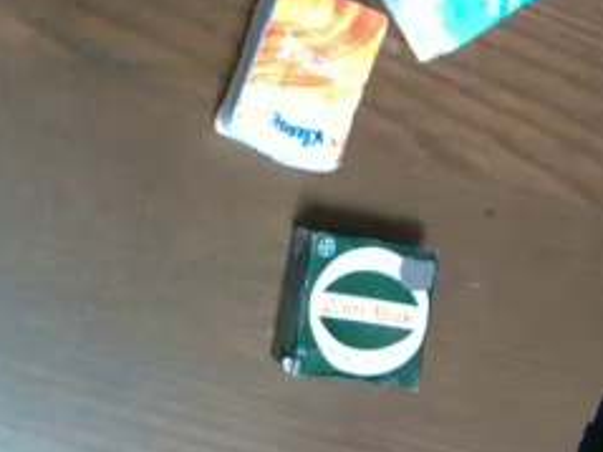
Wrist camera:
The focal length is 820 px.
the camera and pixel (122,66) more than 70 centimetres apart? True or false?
false
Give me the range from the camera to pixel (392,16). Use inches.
Its depth is about 15.4 inches.
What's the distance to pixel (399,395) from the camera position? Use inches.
16.0 inches, roughly.
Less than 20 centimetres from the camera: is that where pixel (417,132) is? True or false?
false
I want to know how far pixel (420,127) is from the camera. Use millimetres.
I'd say 402 millimetres.
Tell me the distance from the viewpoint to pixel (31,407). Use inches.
Close to 13.6 inches.
